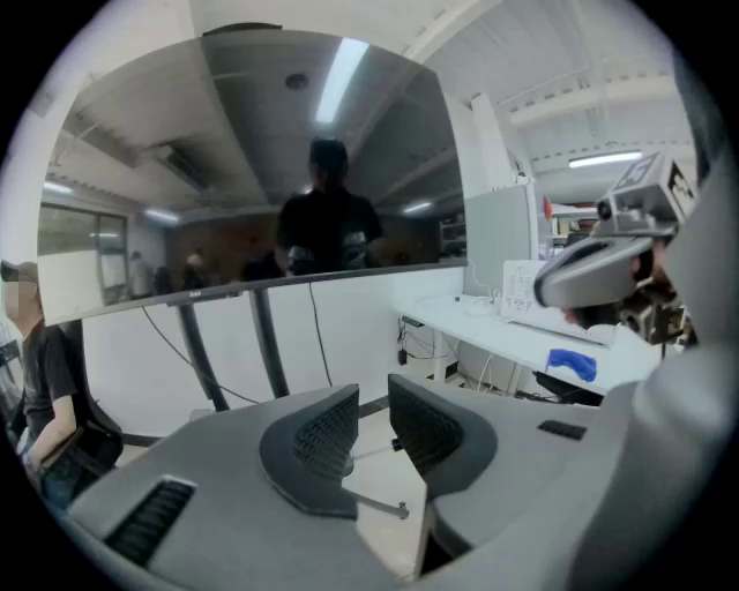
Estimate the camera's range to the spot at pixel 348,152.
Approximately 11.2 in.
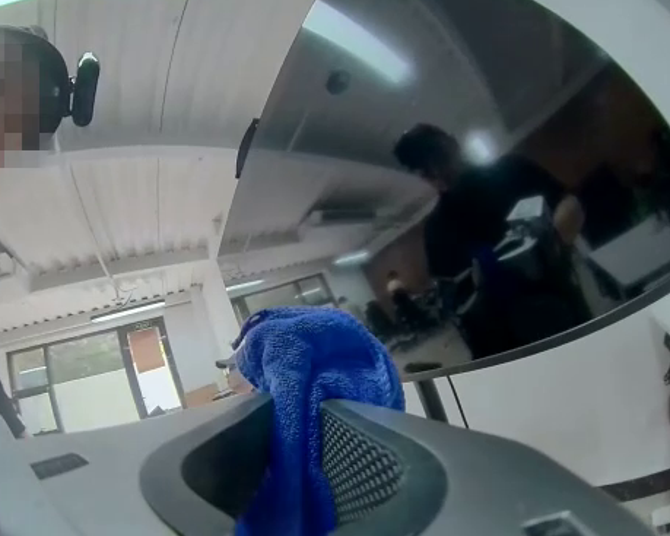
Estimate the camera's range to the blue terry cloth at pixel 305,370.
Approximately 3.9 in.
